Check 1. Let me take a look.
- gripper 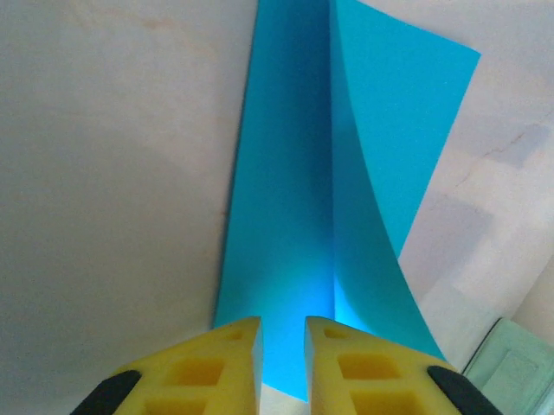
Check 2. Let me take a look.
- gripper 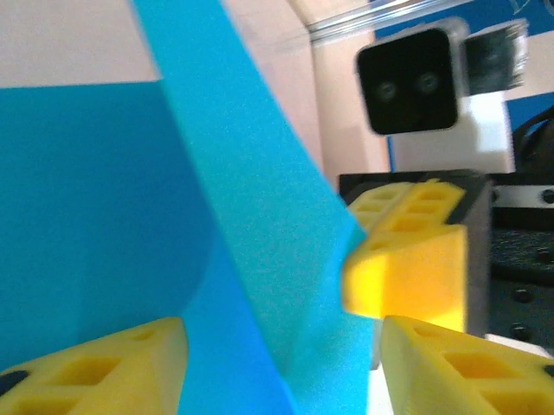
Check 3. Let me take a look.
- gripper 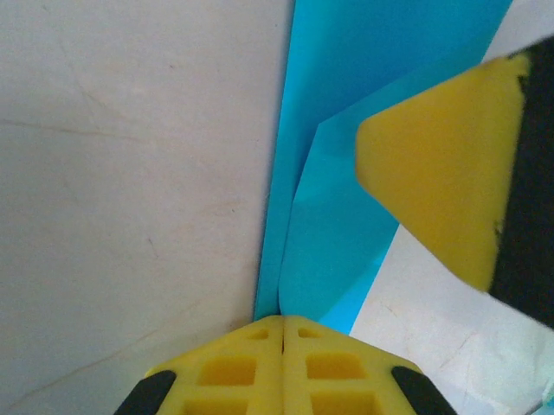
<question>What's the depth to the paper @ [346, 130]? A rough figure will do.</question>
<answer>10cm.</answer>
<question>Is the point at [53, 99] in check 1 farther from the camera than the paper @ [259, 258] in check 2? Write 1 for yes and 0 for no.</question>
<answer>0</answer>
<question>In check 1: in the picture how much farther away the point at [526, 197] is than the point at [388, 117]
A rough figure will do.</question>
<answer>17cm.</answer>
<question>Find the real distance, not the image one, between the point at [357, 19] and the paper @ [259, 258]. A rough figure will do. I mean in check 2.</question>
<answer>79cm.</answer>
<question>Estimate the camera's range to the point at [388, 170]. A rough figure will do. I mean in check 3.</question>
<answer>7cm.</answer>
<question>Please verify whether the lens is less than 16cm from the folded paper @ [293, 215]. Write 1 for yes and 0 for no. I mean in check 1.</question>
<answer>1</answer>
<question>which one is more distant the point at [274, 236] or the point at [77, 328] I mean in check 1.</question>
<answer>The point at [274, 236].</answer>
